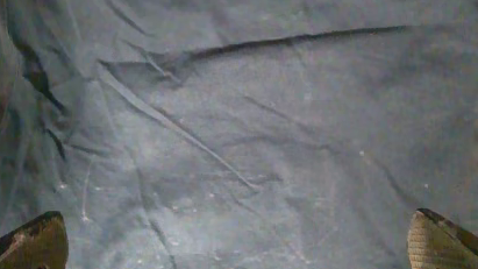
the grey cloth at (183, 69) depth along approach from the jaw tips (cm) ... 14.6
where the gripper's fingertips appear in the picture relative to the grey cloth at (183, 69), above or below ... below
